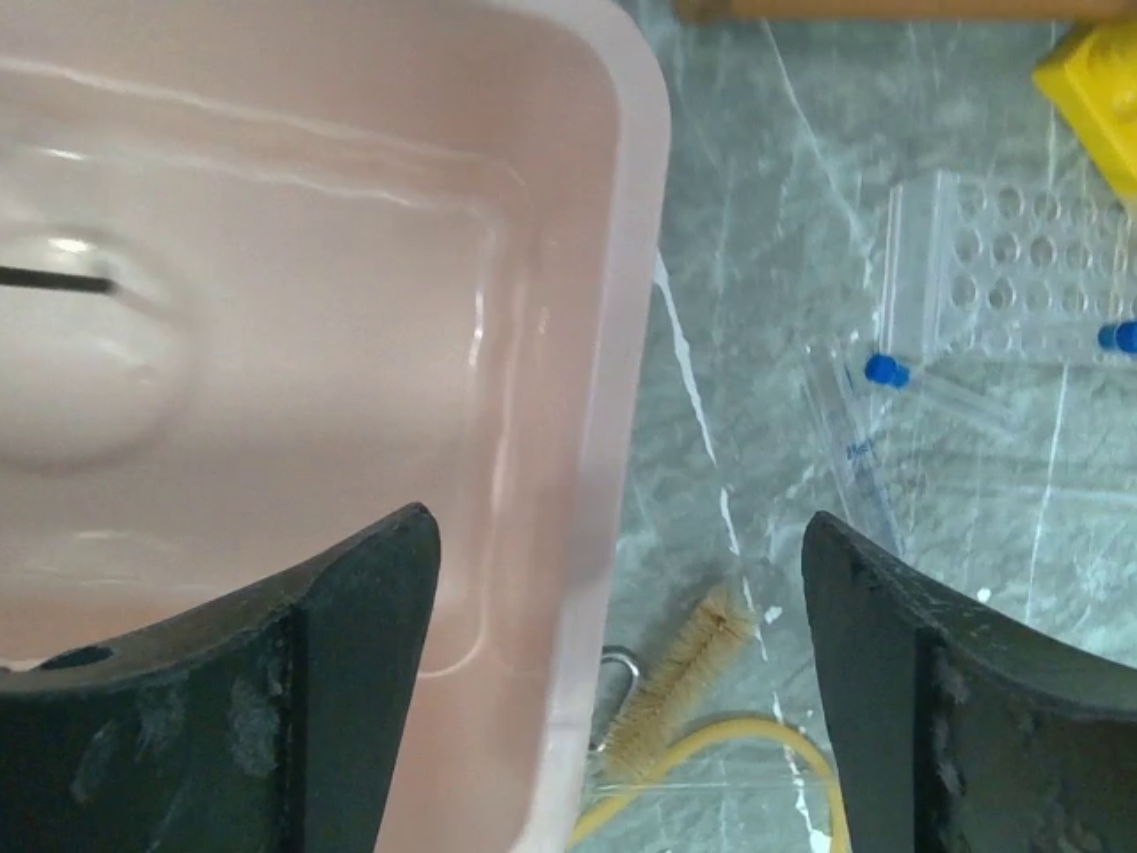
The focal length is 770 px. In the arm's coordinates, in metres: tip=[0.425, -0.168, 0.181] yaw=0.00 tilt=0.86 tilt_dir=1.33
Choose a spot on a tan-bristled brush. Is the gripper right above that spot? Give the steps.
Tan-bristled brush: pixel (654, 715)
Where the gripper would land: (529, 450)
Offset right in the picture: about 0.052 m
Offset up in the picture: about -0.113 m
Picture right, in the arm's axes = (cos(yaw), sin(yaw)) = (cos(0.00), sin(0.00)) = (1.000, 0.000)
Picture up, in the arm's axes = (-sin(yaw), cos(yaw)) = (0.000, 1.000)
Move = offset right * picture right + offset up * picture up = 0.052 * (1.000, 0.000) + (-0.113) * (0.000, 1.000) = (0.052, -0.113) m
Goal = tip + move = (0.425, -0.168) + (0.052, -0.113) = (0.477, -0.281) m
Length of the move = sqrt(0.052^2 + (-0.113)^2) = 0.124 m
Lined up (within 0.02 m)? 0.124 >= 0.02, so no
